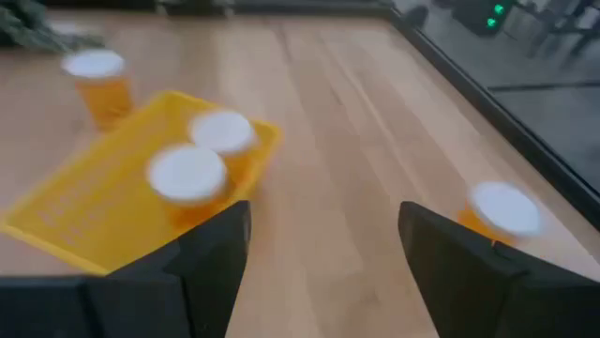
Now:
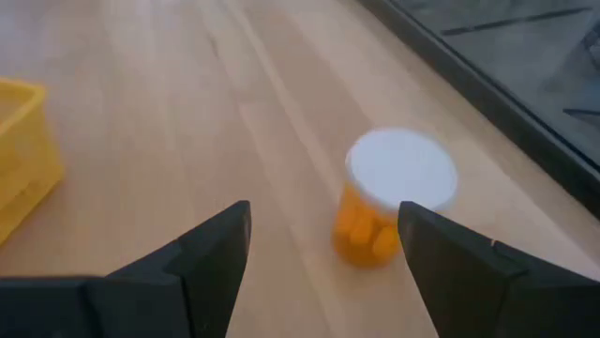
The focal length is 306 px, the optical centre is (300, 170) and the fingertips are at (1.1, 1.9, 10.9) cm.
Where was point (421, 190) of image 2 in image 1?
[516, 222]
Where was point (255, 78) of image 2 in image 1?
[371, 128]
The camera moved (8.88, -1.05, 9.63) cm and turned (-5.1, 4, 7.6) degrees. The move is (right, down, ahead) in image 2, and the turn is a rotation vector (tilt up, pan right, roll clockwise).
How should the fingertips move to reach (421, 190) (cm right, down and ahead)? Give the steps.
In image 1: (516, 222)
Lens distortion: small
Without the rotation = (516, 222) rotated by (5.1, -4, -7.6) degrees = (487, 167)
Shift in x = 487 - 421 = 66 px
Pixels from centre = 487 - 300 = 187 px
Depth = (focal length * move right - pixels from centre * move ahead) / shift = (306 * 8.88 - 187 * 9.63) / 66 = (2717.28 - 1800.81) / 66 = 916.47 / 66 = 13.9 cm
Right of the camera = (x - centre x) * depth / focal length = (421 - 300) * 13.9 / 306 = 5.5 cm
Down from the camera = (y - centre y) * depth / focal length = (190 - 170) * 13.9 / 306 = 0.9 cm
Offset = (right, down, depth) - fingertips = (5.5, 0.9, 13.9) - (1.1, 1.9, 10.9) = (4.4, -1.0, 3.0) cm
Would the fingertips close on that exact spot? no
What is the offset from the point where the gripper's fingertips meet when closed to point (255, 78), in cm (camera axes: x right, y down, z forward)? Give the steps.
In image 1: (371, 128)
Lens distortion: small
Without the rotation = (371, 128) rotated by (5.1, -4, -7.6) degrees = (342, 93)
Shift in x = 342 - 255 = 87 px
Pixels from centre = 342 - 300 = 42 px
Depth = (focal length * move right - pixels from centre * move ahead) / shift = (306 * 8.88 - 42 * 9.63) / 87 = (2717.28 - 404.46) / 87 = 2312.82 / 87 = 26.6 cm
Right of the camera = (x - centre x) * depth / focal length = (255 - 300) * 26.6 / 306 = -3.9 cm
Down from the camera = (y - centre y) * depth / focal length = (78 - 170) * 26.6 / 306 = -8.0 cm
Offset = (right, down, depth) - fingertips = (-3.9, -8.0, 26.6) - (1.1, 1.9, 10.9) = (-5.0, -9.9, 15.7) cm
Would the fingertips close on that exact spot? no
